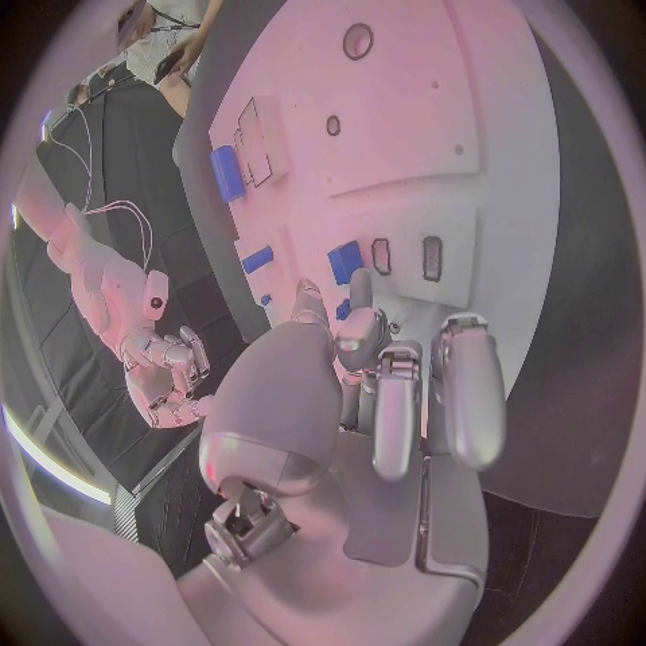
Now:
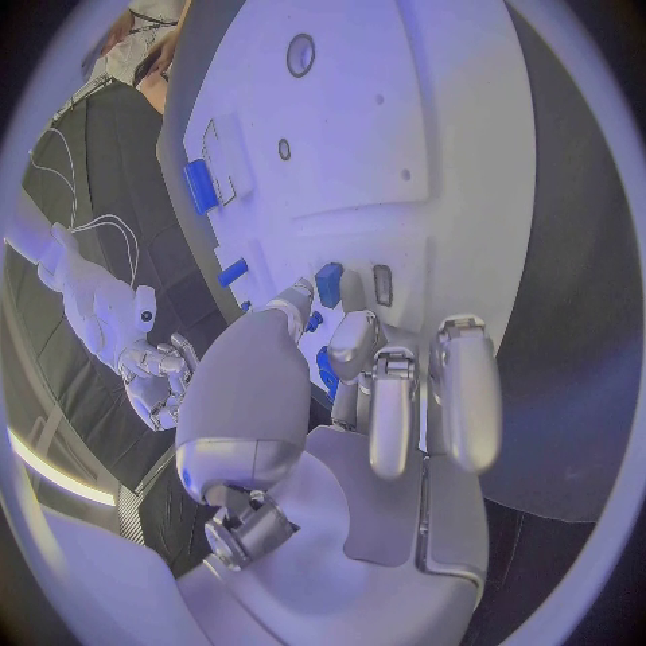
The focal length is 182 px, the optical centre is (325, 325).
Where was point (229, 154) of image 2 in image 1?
[268, 132]
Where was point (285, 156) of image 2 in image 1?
[334, 132]
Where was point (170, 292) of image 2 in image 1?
[179, 294]
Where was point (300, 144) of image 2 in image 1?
[352, 120]
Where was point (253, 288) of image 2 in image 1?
[277, 280]
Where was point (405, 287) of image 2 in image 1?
[455, 259]
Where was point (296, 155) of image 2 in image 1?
[346, 131]
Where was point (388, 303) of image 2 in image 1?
[436, 278]
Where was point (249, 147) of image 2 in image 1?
[289, 127]
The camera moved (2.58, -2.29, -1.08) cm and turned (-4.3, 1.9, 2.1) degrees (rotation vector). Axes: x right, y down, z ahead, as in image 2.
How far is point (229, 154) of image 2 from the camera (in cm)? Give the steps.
Same point in image 1: (268, 132)
Lens distortion: too large to triangulate
Depth: about 12.5 cm
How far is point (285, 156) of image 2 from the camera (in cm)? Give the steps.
Same point in image 1: (334, 132)
Lens distortion: too large to triangulate
Depth: about 10.5 cm
